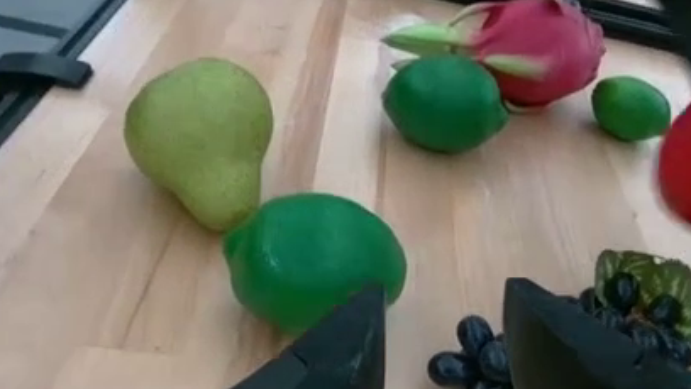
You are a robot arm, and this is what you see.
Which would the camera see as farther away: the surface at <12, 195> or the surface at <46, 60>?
the surface at <46, 60>

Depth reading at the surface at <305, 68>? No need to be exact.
about 0.45 m

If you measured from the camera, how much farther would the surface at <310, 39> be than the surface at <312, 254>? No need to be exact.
about 0.24 m

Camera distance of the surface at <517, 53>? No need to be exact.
about 0.41 m

